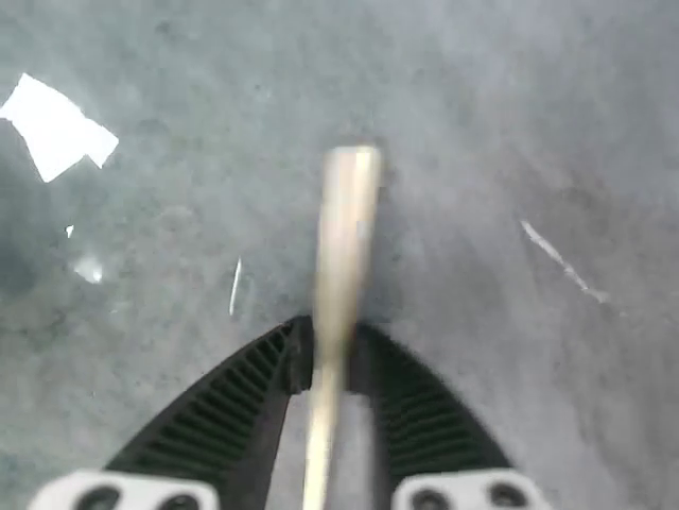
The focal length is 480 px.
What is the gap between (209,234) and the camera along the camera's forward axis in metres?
0.112

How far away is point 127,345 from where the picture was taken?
122 mm

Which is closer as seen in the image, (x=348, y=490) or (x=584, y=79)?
(x=584, y=79)

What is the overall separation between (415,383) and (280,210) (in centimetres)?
4.8

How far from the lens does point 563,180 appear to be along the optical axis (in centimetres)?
11.0

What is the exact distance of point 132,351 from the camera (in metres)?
0.122

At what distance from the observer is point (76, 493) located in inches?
2.72

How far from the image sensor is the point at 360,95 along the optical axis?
10.3 centimetres

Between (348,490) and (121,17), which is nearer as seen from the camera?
(121,17)

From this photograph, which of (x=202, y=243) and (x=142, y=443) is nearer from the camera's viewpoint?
(x=142, y=443)

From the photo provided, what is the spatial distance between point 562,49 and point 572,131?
1.7 cm

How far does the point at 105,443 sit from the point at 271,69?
0.351ft

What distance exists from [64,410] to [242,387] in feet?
0.201

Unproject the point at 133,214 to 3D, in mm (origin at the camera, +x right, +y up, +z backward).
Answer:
(-46, 8, -110)

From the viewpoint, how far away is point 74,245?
0.370ft

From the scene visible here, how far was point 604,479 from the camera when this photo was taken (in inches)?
5.47

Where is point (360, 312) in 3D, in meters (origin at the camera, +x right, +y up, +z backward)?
(0.006, -0.015, -0.118)

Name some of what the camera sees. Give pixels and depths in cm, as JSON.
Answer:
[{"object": "wooden chopstick", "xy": [342, 244], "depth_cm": 11.2}]
